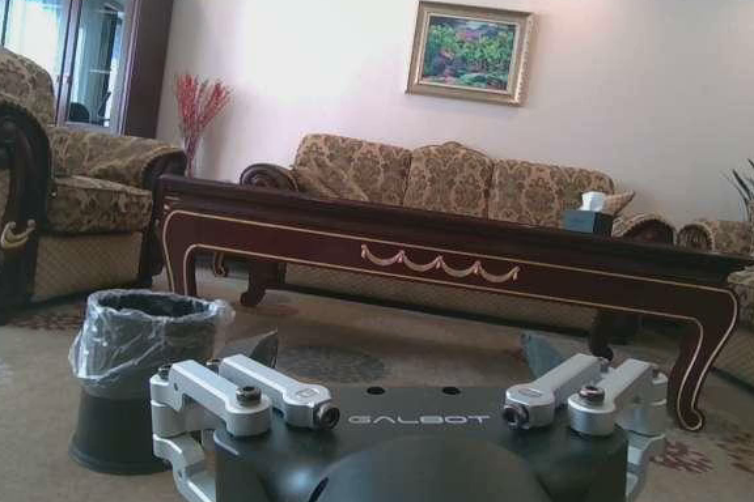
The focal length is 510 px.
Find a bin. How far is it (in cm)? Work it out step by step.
Pixel: (140, 345)
Edge pixels: (105, 471), (164, 293)
Size in pixels = √((164 - 105)² + (471 - 293)²) = 188 px
True size ≈ 33.1 cm
Distance = focal length · true size / size in pixels = 510 · 33.1 / 188 = 89.8 cm
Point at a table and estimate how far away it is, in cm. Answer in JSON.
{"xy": [447, 259], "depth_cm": 147.9}
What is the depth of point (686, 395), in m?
1.44
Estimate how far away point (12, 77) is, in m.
2.15
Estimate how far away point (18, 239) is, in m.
1.51
